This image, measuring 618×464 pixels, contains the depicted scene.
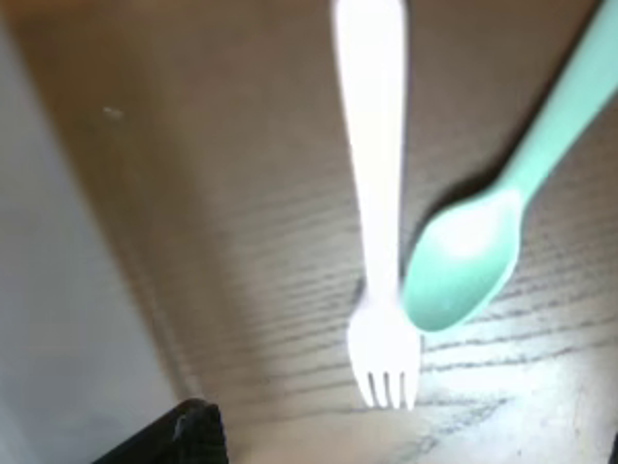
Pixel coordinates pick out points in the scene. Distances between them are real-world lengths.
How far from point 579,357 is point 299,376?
10.6 cm

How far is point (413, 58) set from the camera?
0.686ft

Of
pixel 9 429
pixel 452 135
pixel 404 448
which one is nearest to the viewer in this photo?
pixel 452 135

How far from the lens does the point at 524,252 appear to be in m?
0.23

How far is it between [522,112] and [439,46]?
3.4 centimetres

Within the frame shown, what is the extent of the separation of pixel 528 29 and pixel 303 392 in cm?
15.8

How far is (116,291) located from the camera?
26.6cm

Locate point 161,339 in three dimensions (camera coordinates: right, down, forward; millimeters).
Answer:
(-55, 41, 270)

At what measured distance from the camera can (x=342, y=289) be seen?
0.803 feet

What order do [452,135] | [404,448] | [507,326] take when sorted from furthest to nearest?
[404,448] > [507,326] > [452,135]

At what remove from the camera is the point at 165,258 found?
0.840 feet

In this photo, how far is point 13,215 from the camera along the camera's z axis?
26.1 cm

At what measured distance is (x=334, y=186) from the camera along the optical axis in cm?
23.1

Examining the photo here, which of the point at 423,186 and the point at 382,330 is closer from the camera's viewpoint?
the point at 423,186

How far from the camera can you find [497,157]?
0.703 feet

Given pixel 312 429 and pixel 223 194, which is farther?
pixel 312 429

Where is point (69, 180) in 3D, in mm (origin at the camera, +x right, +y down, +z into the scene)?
(-84, -18, 252)

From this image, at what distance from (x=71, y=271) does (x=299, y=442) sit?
0.11 metres

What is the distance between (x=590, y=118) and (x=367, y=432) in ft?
0.48

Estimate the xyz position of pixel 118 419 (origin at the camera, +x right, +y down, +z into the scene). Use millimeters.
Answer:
(-76, 77, 289)

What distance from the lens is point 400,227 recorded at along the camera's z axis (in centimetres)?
23.1
